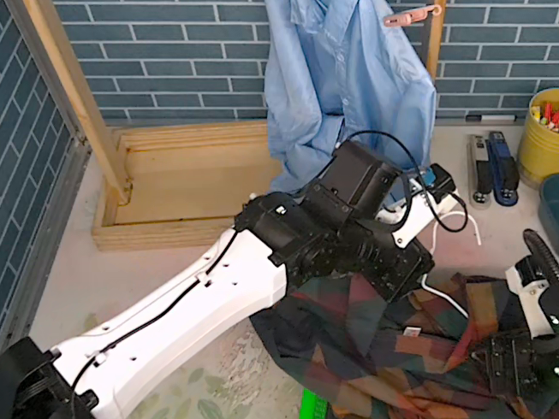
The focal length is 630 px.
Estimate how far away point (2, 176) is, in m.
1.007
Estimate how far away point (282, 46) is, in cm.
100.3
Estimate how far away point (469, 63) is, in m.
1.163
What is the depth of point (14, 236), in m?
1.056
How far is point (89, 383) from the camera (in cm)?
43.3
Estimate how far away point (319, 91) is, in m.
1.027
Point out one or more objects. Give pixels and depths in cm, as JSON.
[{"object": "red clothespins in bucket", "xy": [546, 113], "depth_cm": 107.0}, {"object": "blue black stapler", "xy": [504, 168], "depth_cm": 110.9}, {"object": "wooden clothes rack", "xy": [162, 184], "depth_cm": 113.6}]
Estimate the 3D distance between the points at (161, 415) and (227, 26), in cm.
63.9
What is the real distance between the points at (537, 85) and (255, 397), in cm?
76.4
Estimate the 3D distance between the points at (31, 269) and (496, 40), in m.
0.900
